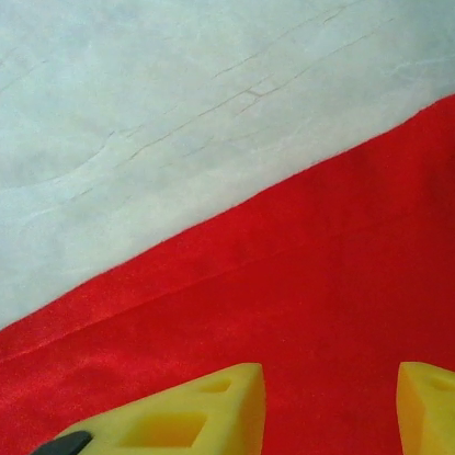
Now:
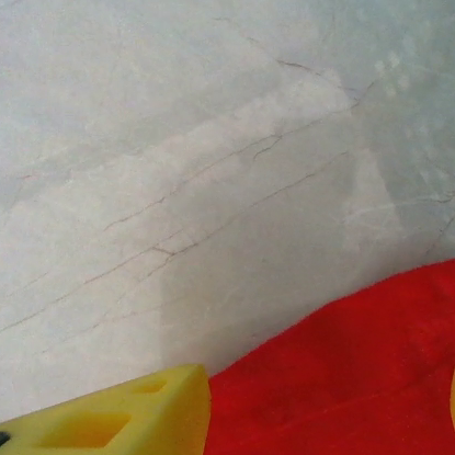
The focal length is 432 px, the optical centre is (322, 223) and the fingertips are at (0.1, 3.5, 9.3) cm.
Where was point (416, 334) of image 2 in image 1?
[436, 161]
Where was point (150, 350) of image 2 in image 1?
[239, 169]
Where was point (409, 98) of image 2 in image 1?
out of view
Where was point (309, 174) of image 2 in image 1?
[364, 36]
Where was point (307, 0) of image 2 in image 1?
out of view
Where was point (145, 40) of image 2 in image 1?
out of view
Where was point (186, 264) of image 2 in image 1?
[269, 104]
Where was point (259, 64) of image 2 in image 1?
out of view
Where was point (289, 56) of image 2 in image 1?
out of view
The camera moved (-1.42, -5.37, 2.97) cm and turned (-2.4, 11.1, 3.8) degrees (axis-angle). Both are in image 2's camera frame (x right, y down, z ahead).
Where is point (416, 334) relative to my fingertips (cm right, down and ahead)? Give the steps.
Match in image 1: (436, 161)
Lens distortion: small
Without the rotation = (436, 161) rotated by (2.4, -11.1, -3.8) degrees = (346, 140)
Disparity in y = 140 - 334 = -194 px
Pixels from centre = 140 - 223 = -83 px
Depth = (focal length · move down - pixels from centre · move ahead) / disparity = (432 · (-5.37) - (-83) · 2.97) / (-194) = (-2319.84 - (-246.51)) / (-194) = -2073.33 / (-194) = 10.7 cm
Right of the camera = (x - centre x) · depth / focal length = (416 - 322) · 10.7 / 432 = 2.3 cm
Down from the camera = (y - centre y) · depth / focal length = (334 - 223) · 10.7 / 432 = 2.7 cm
Offset = (right, down, depth) - fingertips = (2.3, 2.7, 10.7) - (0.1, 3.5, 9.3) = (2.2, -0.8, 1.4) cm
Between the fingers? no
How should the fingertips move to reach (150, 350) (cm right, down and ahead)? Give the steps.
Match in image 1: (239, 169)
Lens distortion: small
Without the rotation = (239, 169) rotated by (2.4, -11.1, -3.8) degrees = (143, 156)
Disparity in y = 156 - 350 = -194 px
Pixels from centre = 156 - 223 = -67 px
Depth = (focal length · move down - pixels from centre · move ahead) / disparity = (432 · (-5.37) - (-67) · 2.97) / (-194) = (-2319.84 - (-198.99)) / (-194) = -2120.85 / (-194) = 10.9 cm
Right of the camera = (x - centre x) · depth / focal length = (150 - 322) · 10.9 / 432 = -4.3 cm
Down from the camera = (y - centre y) · depth / focal length = (350 - 223) · 10.9 / 432 = 3.2 cm
Offset = (right, down, depth) - fingertips = (-4.3, 3.2, 10.9) - (0.1, 3.5, 9.3) = (-4.4, -0.3, 1.6) cm
Between the fingers? no
